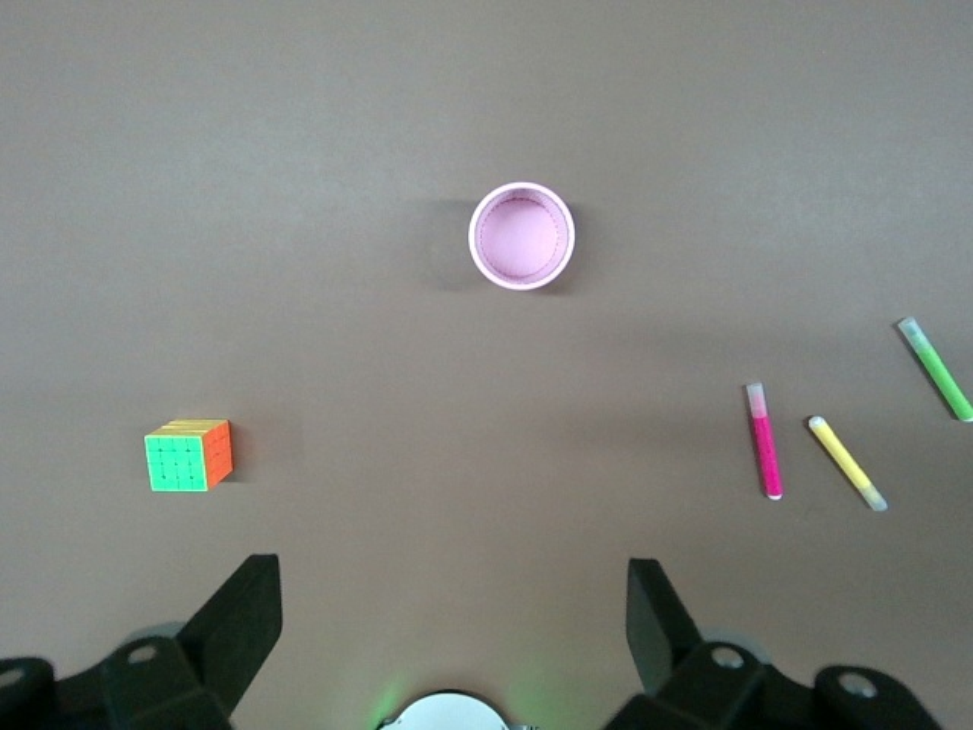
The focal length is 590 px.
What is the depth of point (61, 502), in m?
0.676
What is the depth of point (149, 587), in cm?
69.6
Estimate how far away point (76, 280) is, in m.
0.621
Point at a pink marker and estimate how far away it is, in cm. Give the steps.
Position in the image: (754, 391)
Edge pixels: (754, 384), (775, 499)
Span in pixels = √((775 − 754)² + (499 − 384)²) = 117 px
True span ≈ 13.0 cm
Distance from the camera = focal length × true span ÷ span in pixels = 590 × 13.0 ÷ 117 = 65.6 cm
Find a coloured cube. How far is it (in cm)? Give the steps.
Position in the image: (187, 452)
Edge pixels: (188, 420), (188, 490)
Span in pixels = 490 − 420 = 70 px
True span ≈ 7.4 cm
Distance from the camera = focal length × true span ÷ span in pixels = 590 × 7.4 ÷ 70 = 62.4 cm
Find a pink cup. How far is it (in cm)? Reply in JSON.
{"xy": [522, 227], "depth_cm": 58.8}
